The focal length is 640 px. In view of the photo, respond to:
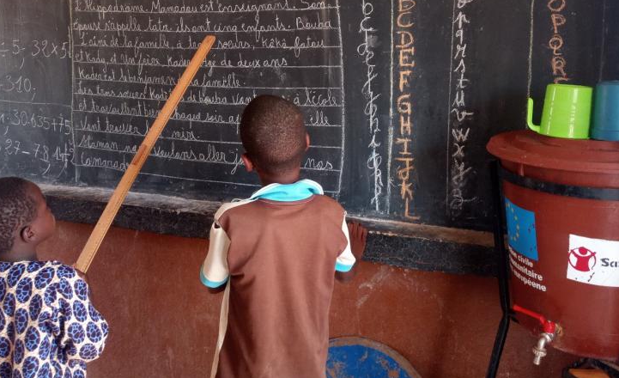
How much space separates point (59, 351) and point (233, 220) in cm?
66

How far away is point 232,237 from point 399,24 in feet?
3.48

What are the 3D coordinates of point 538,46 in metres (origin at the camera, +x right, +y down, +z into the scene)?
(0.75, -0.47, 2.10)

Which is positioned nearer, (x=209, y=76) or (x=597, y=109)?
(x=597, y=109)

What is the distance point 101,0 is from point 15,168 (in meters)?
1.03

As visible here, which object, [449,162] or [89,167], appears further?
[89,167]

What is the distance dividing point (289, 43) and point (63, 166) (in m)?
1.38

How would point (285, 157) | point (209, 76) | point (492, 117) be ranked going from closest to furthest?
point (285, 157) → point (492, 117) → point (209, 76)

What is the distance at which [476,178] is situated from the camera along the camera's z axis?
90.6 inches

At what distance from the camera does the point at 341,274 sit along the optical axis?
2034mm

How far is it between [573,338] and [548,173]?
0.48m

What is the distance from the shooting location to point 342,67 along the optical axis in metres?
2.44

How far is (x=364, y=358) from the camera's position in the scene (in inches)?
105

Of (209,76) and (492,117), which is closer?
(492,117)

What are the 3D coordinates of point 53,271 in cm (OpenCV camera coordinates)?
(-71, 23, 180)

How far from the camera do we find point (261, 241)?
1.75 m

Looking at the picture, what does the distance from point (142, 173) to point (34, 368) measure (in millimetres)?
1305

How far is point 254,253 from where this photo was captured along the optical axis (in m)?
1.76

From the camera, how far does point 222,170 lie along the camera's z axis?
2795 mm

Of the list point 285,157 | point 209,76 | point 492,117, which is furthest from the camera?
point 209,76

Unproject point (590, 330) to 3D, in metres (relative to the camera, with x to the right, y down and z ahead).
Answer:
(0.77, 0.39, 1.75)

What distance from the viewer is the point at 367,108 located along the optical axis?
243cm

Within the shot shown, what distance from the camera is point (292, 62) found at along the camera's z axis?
2539mm
